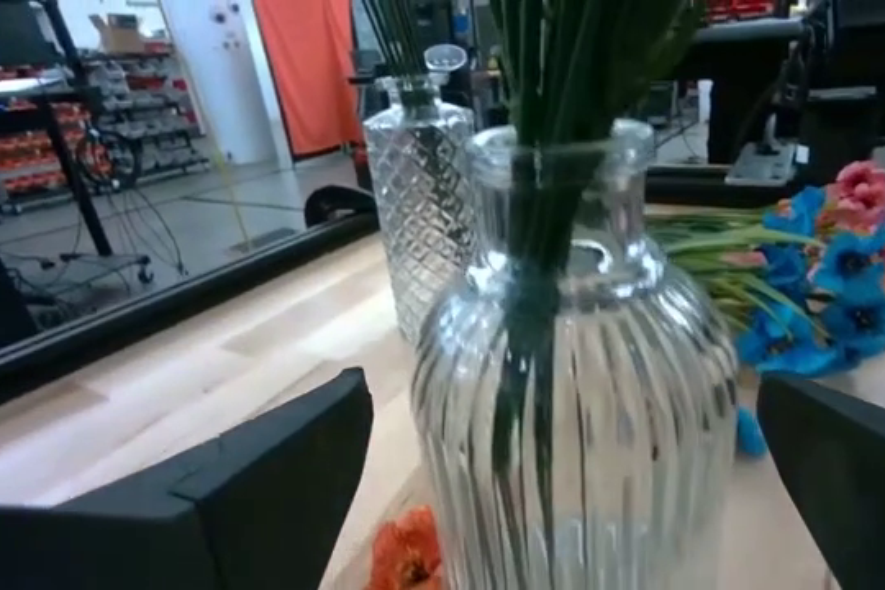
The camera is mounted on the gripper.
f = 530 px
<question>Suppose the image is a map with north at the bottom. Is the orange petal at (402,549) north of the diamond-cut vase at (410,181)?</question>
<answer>Yes.</answer>
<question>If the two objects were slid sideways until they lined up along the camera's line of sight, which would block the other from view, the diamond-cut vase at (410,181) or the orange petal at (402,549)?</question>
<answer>The orange petal.</answer>
